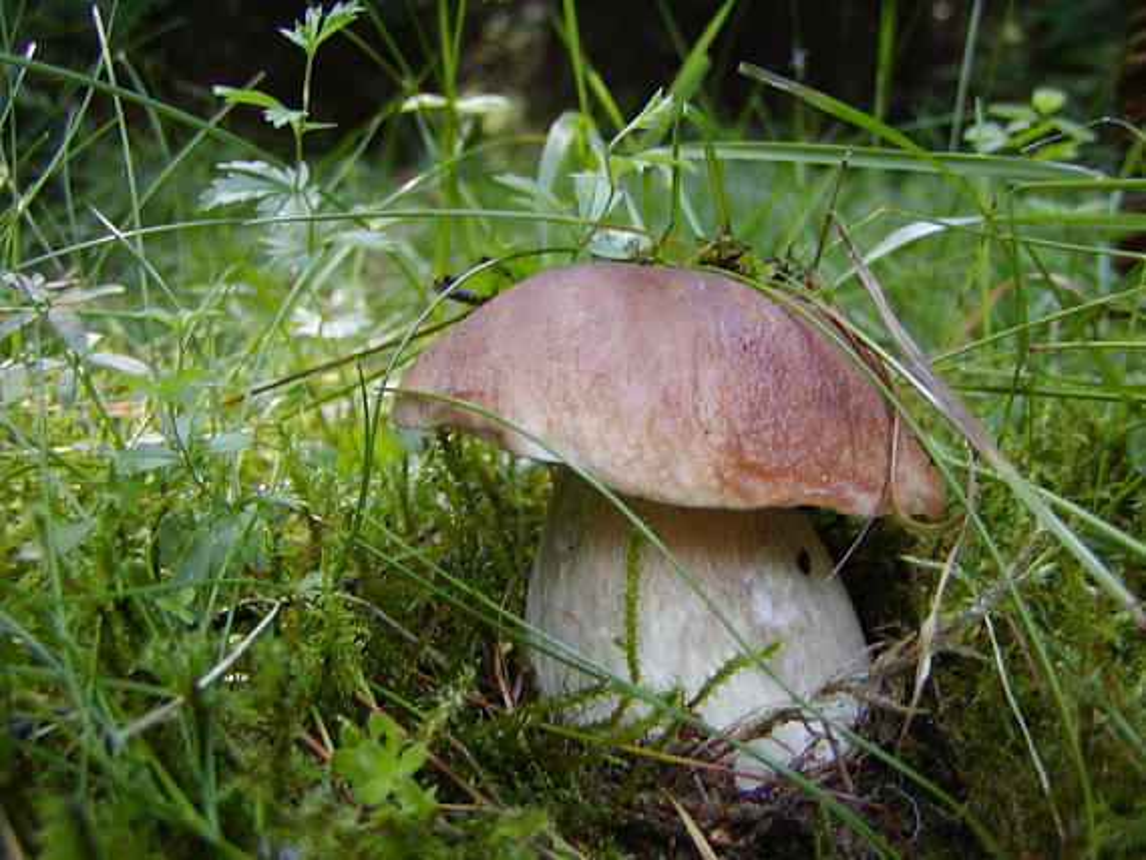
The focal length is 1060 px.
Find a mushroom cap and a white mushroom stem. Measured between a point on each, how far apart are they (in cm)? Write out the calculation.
Mushroom cap: pixel (674, 392), depth ≈ 21.2 cm
White mushroom stem: pixel (680, 621), depth ≈ 24.2 cm
Difference across the image ≈ 5.1 cm
Depth difference = 24.2 − 21.2 = 3.0 cm
Distance = √(difference across the image² + depth difference²) = √(5.1² + 3.0²) = 5.9 cm
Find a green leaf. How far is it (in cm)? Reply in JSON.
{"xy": [248, 97], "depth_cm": 24.2}
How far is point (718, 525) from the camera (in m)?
0.246
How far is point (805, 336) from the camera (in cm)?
22.9
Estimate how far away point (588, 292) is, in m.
0.228
